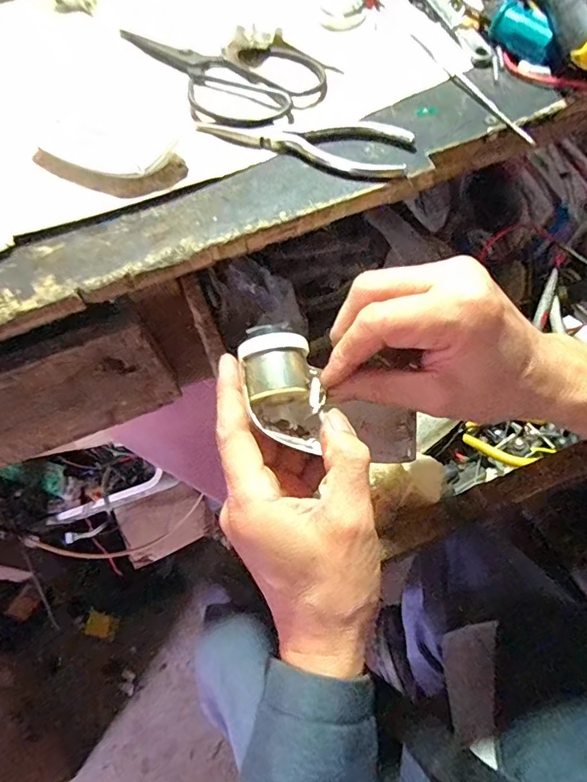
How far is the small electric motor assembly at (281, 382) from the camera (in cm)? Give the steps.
Edge pixels: (274, 325), (299, 451)
True size parallel to the image plane ≈ 7.2 cm
Size in pixels = √((299 - 274)² + (451 - 325)²) = 128 px
Focal length ≈ 480 px
Depth = focal length · true size / size in pixels = 480 · 7.2 / 128 = 27.0 cm
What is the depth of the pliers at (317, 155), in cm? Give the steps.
Edge pixels: (195, 123), (410, 150)
True size parallel to the image plane ≈ 15.1 cm
Size in pixels = √((410 - 195)² + (150 - 123)²) = 217 px
Depth = focal length · true size / size in pixels = 480 · 15.1 / 217 = 33.4 cm
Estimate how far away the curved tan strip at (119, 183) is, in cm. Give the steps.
Edge pixels: (34, 163), (187, 166)
True size parallel to the image plane ≈ 10.7 cm
Size in pixels = √((187 - 34)² + (166 - 163)²) = 153 px
Depth = focal length · true size / size in pixels = 480 · 10.7 / 153 = 33.6 cm
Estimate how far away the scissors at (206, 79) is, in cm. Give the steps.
Edge pixels: (120, 30), (327, 90)
True size parallel to the image plane ≈ 17.2 cm
Size in pixels = √((327 - 120)² + (90 - 30)²) = 216 px
Depth = focal length · true size / size in pixels = 480 · 17.2 / 216 = 38.2 cm
